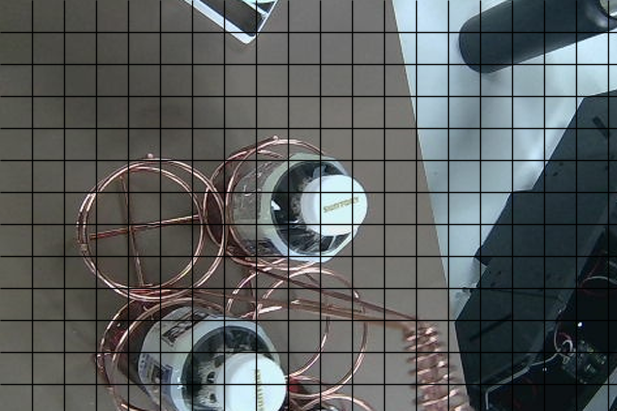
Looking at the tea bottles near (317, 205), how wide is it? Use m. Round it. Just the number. 0.07
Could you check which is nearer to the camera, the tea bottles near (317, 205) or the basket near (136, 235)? tea bottles
